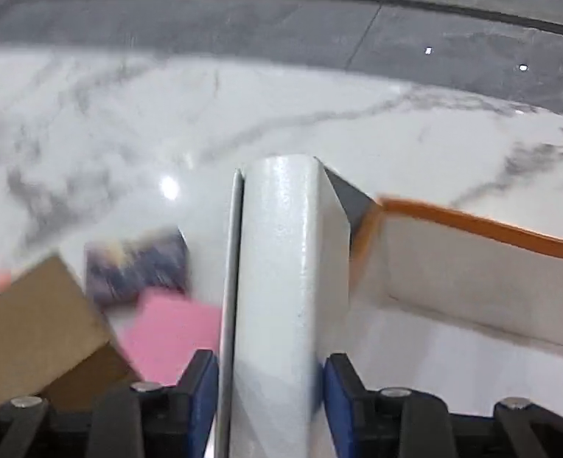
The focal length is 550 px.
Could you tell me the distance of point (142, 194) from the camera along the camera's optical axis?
53.7 cm

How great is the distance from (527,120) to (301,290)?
18.74 inches

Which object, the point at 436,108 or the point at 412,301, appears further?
the point at 436,108

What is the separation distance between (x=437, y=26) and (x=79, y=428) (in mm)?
1483

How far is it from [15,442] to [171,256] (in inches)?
15.05

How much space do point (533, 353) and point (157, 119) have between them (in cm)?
45.7

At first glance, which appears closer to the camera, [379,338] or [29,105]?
[379,338]

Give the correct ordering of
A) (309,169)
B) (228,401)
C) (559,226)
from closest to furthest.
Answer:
(228,401)
(309,169)
(559,226)

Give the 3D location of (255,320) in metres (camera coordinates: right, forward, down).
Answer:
(-0.007, 0.138, 0.023)

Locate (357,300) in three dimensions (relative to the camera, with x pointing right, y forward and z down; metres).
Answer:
(0.047, 0.341, 0.044)

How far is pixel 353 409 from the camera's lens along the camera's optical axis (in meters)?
0.101

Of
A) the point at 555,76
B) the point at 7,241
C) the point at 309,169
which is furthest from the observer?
the point at 555,76

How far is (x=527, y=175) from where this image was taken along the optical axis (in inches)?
18.83

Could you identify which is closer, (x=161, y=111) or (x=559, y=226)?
(x=559, y=226)

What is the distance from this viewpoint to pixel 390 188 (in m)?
0.493

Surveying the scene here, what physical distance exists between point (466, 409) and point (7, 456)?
1.130 feet

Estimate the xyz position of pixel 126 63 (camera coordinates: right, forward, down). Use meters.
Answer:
(-0.208, 0.701, -0.223)

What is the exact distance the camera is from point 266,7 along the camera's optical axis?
156.2cm

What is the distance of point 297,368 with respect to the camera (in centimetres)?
13.1

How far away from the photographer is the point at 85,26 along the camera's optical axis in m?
1.720

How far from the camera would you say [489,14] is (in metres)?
1.385

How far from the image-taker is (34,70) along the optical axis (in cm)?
74.2

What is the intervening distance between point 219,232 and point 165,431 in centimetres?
40.3
